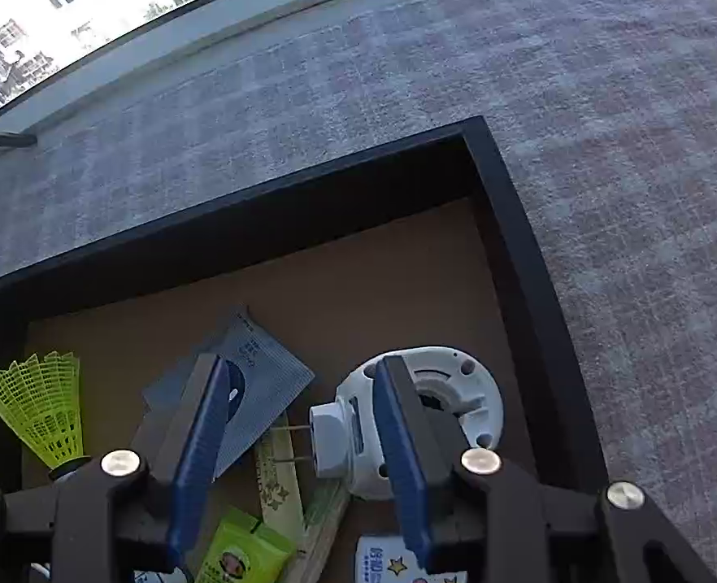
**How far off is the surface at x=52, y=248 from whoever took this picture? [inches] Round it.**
12

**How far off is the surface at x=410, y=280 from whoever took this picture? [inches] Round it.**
10

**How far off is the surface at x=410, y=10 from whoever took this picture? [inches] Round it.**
13

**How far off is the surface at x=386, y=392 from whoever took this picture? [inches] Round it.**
4

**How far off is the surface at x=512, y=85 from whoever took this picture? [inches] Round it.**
11

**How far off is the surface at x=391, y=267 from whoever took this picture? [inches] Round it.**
10

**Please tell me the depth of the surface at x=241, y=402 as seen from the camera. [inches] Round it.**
9

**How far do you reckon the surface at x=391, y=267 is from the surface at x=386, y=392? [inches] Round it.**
6

